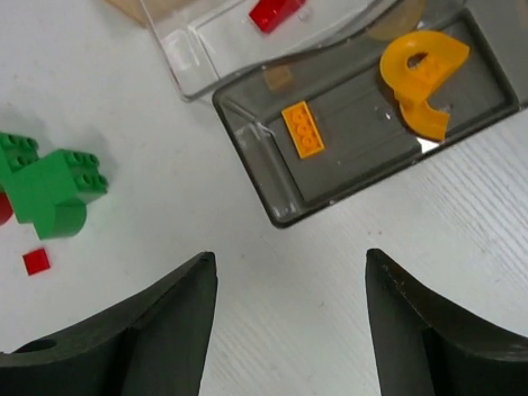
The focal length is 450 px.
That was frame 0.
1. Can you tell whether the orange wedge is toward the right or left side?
right
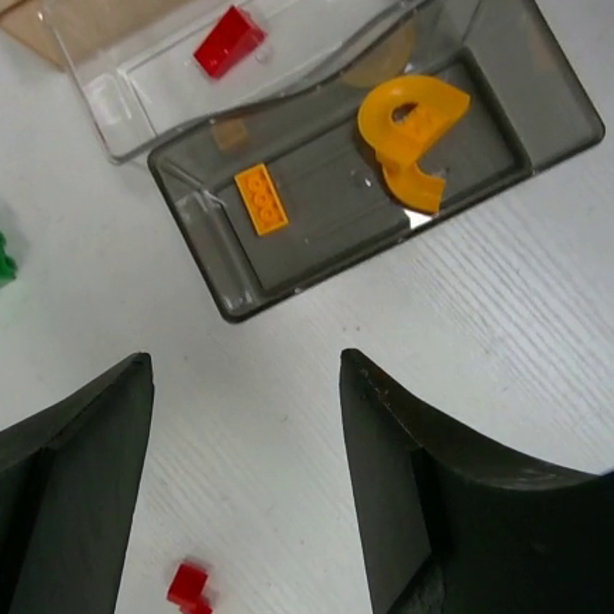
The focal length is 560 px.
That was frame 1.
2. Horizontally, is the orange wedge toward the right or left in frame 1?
right
